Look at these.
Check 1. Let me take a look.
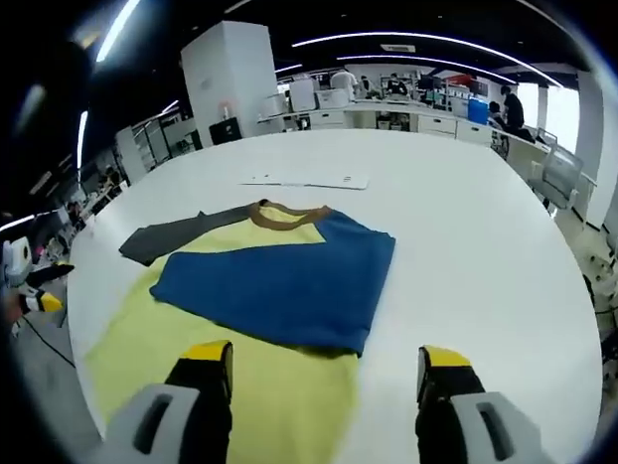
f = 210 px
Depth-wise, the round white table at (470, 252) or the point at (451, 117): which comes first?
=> round white table at (470, 252)
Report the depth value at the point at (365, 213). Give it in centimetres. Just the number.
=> 31.0
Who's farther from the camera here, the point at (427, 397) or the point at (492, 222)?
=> point at (492, 222)
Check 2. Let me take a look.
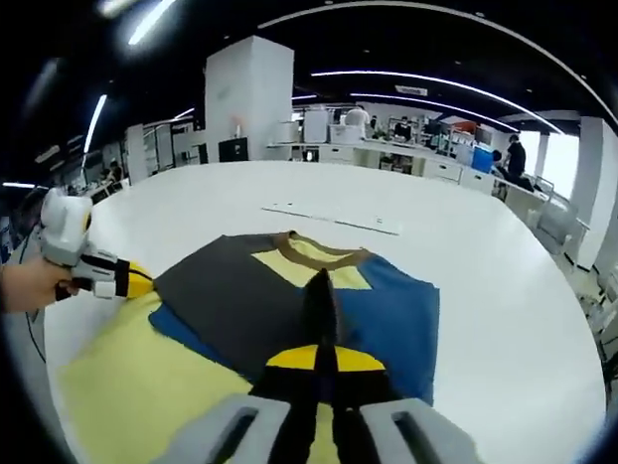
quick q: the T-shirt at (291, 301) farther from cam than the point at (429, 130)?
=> no
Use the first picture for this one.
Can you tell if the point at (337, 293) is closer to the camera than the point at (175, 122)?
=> yes
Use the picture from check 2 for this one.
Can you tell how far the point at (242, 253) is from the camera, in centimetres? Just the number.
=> 29.3
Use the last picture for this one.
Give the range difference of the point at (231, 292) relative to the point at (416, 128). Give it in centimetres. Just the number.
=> -468.7
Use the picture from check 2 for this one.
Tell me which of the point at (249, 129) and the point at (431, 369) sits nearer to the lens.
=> point at (431, 369)
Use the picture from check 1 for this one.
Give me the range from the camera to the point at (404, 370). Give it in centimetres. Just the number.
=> 12.7
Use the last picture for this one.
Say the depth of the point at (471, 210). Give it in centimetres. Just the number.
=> 48.3
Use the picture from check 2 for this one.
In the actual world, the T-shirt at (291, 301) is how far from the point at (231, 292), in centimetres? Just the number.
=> 7.2
